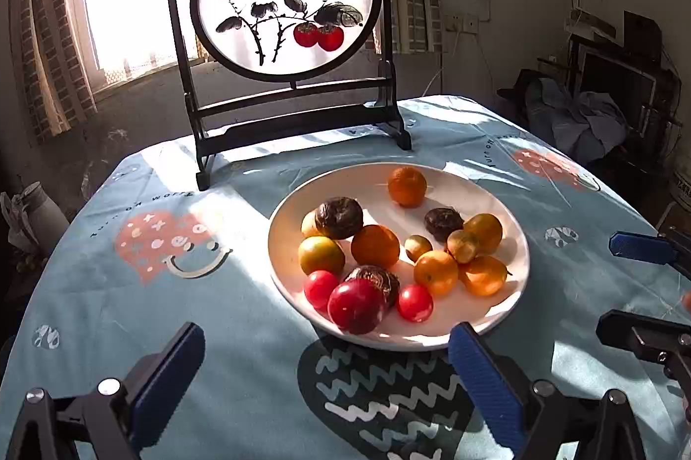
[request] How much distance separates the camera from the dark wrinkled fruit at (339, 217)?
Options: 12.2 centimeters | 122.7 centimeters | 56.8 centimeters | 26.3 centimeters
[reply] 26.3 centimeters
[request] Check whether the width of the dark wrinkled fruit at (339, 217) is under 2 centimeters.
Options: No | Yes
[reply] No
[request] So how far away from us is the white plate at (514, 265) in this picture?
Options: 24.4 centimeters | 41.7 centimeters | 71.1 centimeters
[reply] 24.4 centimeters
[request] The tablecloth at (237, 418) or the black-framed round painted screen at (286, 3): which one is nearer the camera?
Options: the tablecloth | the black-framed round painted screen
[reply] the tablecloth
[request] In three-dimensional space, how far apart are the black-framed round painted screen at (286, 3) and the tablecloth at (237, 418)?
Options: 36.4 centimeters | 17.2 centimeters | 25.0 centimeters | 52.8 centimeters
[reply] 52.8 centimeters
